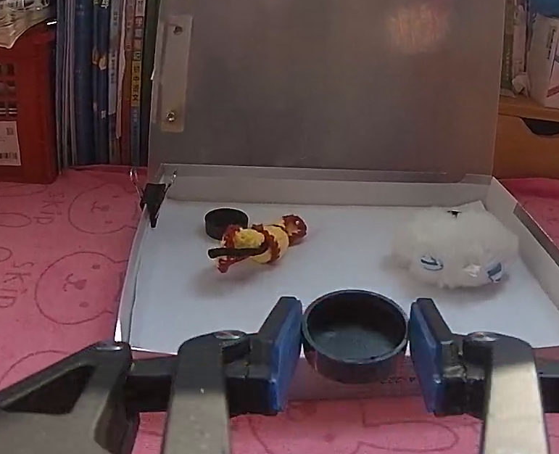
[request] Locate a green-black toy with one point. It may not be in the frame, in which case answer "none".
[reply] none
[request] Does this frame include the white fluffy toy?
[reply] yes
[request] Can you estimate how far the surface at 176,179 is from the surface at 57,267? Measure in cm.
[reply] 13.0 cm
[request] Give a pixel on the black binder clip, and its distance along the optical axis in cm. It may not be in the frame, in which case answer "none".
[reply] 155,201, 38.8 cm
